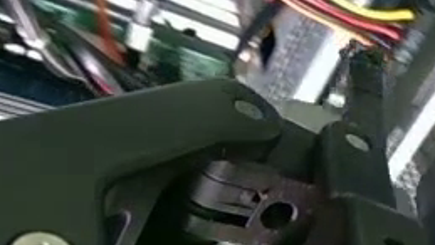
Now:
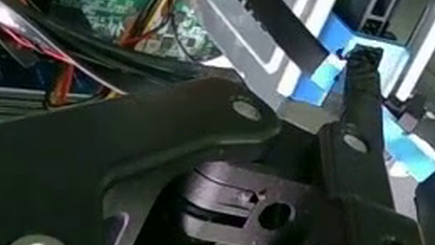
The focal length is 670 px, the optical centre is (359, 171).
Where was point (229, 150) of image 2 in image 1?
on the gripper
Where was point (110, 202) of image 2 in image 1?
on the gripper
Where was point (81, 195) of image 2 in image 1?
on the gripper
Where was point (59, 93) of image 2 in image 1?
hidden
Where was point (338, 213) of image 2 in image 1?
on the gripper
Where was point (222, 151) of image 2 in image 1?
on the gripper
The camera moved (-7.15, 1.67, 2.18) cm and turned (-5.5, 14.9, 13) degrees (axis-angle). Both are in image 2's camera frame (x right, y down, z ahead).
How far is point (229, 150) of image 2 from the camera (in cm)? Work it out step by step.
Same point in image 1: it moves with the camera, so can't triangulate
Estimated depth ≈ 10.2 cm
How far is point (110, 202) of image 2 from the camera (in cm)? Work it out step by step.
Same point in image 1: it moves with the camera, so can't triangulate
Estimated depth ≈ 8.3 cm
